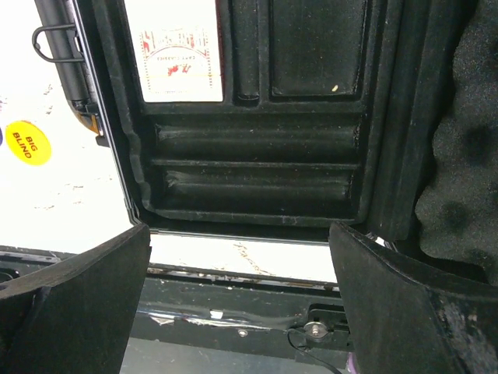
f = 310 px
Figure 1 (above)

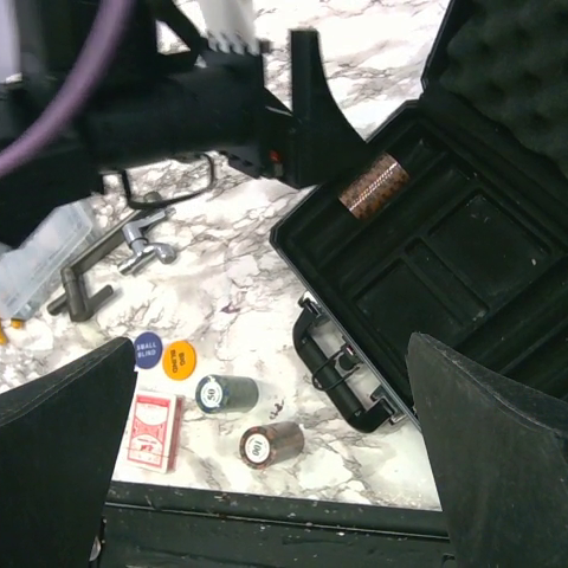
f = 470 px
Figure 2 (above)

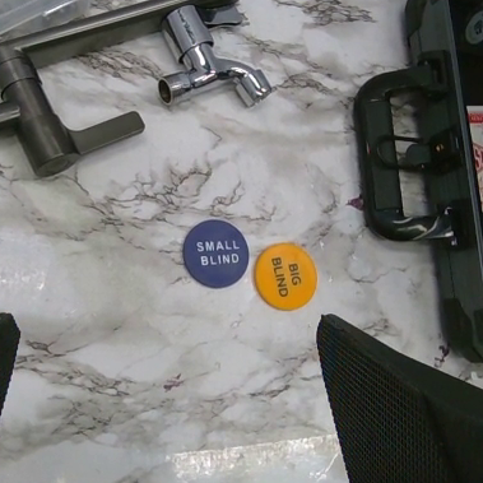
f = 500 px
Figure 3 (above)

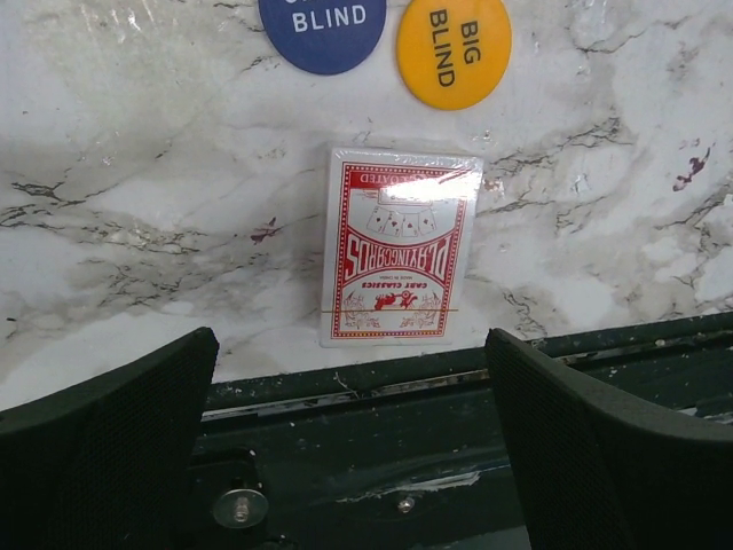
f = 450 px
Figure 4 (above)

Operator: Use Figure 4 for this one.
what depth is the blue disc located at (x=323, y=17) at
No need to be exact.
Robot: 168 mm.
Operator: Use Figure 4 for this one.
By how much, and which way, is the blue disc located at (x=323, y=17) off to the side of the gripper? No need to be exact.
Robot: Left 11 mm.
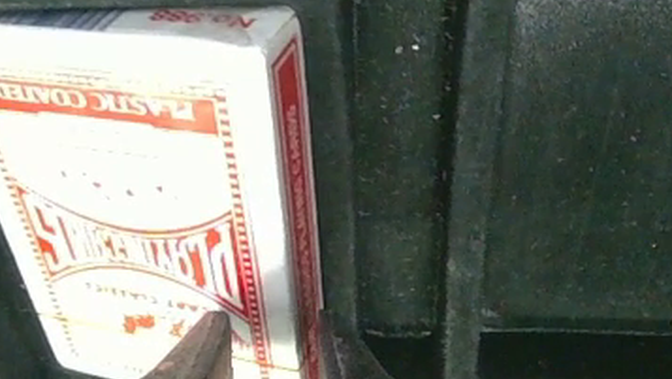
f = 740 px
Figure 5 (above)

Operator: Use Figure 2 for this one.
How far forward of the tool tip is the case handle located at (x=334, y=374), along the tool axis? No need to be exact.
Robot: 156 mm.
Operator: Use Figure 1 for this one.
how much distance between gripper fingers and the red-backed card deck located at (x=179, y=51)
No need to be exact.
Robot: 149 mm.
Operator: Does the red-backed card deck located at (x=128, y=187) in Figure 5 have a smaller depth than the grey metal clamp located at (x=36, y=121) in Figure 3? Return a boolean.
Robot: True
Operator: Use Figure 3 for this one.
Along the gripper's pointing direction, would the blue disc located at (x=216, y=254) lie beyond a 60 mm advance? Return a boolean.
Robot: True
